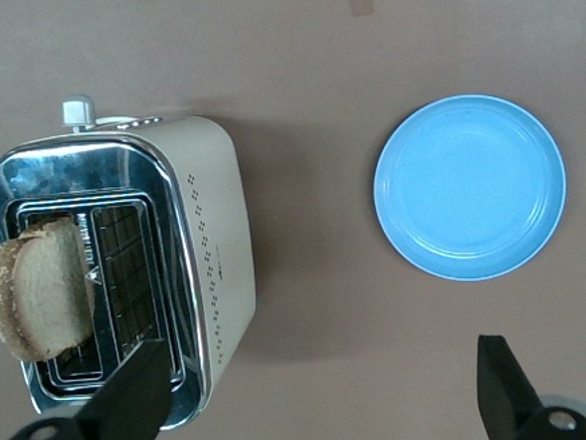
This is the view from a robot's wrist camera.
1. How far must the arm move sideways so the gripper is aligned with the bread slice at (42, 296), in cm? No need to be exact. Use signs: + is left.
22
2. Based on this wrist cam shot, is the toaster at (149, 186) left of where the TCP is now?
Yep.
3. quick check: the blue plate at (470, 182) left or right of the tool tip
right
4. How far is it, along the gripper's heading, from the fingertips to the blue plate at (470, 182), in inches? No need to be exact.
15
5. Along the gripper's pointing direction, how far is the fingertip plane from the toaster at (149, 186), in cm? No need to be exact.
22
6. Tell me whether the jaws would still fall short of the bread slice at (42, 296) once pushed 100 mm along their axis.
Yep.
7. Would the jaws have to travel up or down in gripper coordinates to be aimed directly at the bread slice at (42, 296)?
down
